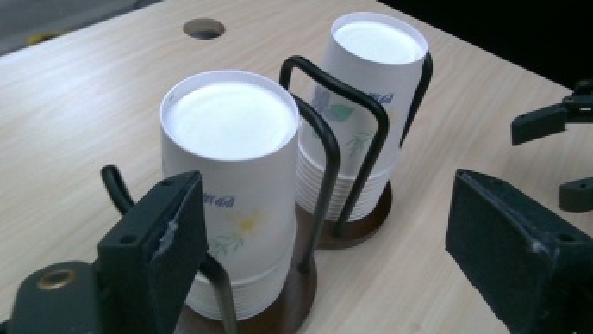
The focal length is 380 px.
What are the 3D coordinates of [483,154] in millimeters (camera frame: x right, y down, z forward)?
(183, -13, 366)

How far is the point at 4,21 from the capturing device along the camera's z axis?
4.546 ft

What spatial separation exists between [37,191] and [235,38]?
27.0 centimetres

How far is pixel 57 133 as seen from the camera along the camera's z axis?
1.030 feet

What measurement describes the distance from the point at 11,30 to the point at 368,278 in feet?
5.63

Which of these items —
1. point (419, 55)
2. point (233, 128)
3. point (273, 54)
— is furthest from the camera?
point (273, 54)

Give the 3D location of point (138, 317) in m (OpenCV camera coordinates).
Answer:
(-0.029, 0.027, 0.067)

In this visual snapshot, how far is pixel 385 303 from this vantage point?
0.828 ft

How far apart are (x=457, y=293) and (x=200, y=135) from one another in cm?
22.0

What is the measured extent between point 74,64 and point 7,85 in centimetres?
6.2

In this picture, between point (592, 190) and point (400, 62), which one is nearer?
point (400, 62)

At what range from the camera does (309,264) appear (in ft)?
0.79

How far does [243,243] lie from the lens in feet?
0.54

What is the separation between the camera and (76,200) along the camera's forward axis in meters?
0.27

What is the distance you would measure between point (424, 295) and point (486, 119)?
23.2cm

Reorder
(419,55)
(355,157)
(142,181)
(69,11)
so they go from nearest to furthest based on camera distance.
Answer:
1. (419,55)
2. (355,157)
3. (142,181)
4. (69,11)

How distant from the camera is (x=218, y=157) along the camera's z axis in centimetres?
13.1

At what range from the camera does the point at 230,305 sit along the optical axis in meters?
0.16

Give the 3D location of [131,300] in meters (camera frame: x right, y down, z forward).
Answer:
(-0.029, 0.024, 0.066)

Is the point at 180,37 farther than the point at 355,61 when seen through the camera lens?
Yes

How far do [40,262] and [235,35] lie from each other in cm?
31.8

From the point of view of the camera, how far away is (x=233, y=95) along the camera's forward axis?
6.19 inches
